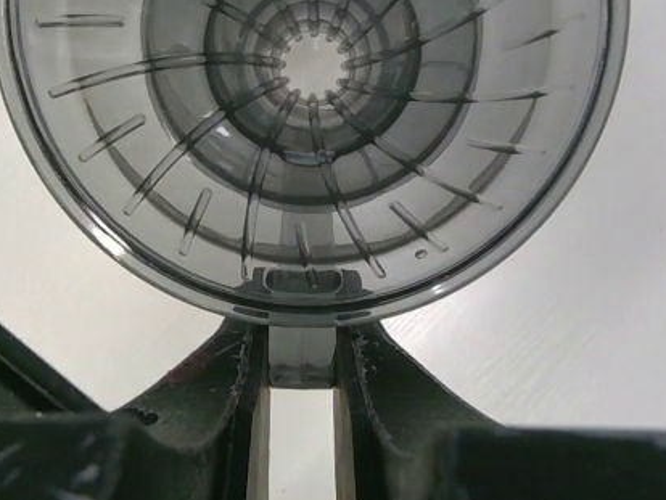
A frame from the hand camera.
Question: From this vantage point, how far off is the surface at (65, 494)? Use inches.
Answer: 1.2 inches

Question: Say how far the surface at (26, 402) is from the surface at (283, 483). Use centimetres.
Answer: 38.8 centimetres

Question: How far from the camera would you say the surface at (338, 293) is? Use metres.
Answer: 0.132 metres

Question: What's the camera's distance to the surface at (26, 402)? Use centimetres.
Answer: 38.1 centimetres

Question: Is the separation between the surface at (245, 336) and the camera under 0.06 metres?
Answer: No

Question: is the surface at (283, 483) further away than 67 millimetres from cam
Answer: No

